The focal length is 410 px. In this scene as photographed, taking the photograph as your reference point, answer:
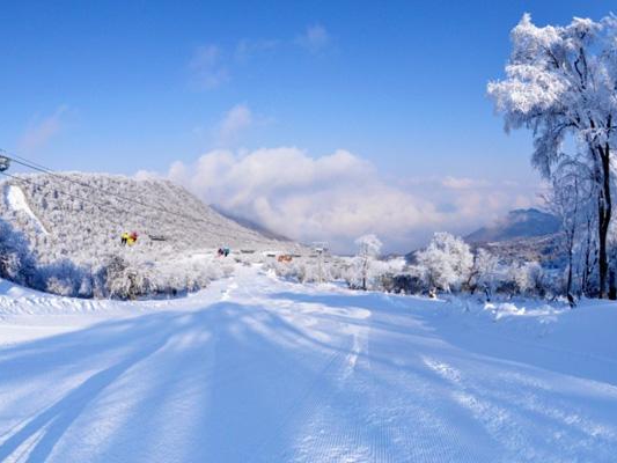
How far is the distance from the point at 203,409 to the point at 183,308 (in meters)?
12.7

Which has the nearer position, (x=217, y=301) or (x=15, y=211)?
(x=217, y=301)

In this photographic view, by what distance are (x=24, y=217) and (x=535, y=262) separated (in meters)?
80.7

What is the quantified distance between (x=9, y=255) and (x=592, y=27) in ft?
138

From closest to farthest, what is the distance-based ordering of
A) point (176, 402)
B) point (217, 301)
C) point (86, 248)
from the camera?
point (176, 402)
point (217, 301)
point (86, 248)

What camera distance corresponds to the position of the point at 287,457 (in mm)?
3154

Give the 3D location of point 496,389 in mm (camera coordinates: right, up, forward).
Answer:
(2139, -1805, 4686)

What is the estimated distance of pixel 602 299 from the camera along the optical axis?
11.9 metres

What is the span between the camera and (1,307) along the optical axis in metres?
10.6

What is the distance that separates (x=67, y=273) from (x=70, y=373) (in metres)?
50.8

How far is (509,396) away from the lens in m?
4.43

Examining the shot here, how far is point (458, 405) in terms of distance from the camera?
4205mm

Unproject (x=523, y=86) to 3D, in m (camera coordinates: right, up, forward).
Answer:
(6.02, 4.06, 11.50)

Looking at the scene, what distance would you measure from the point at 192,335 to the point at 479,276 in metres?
56.7

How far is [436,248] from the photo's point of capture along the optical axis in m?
58.9

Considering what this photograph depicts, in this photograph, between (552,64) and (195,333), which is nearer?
(195,333)

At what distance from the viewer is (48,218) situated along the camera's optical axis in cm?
7911

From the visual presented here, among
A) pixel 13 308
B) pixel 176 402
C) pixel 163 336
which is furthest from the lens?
pixel 13 308

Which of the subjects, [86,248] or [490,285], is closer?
[490,285]

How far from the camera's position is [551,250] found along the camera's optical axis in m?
28.9

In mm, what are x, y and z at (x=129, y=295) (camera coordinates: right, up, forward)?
(-19830, -7111, 45311)

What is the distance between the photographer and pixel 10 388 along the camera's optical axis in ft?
15.6

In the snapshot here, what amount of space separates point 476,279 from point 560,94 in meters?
51.0
